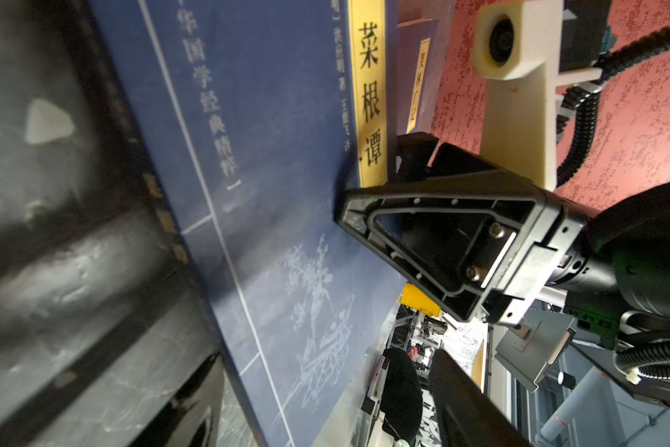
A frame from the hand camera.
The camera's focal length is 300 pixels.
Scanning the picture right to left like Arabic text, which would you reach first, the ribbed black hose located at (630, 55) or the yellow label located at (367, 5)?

The ribbed black hose.

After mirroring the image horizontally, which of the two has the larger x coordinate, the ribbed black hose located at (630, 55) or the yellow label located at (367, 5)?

The yellow label.

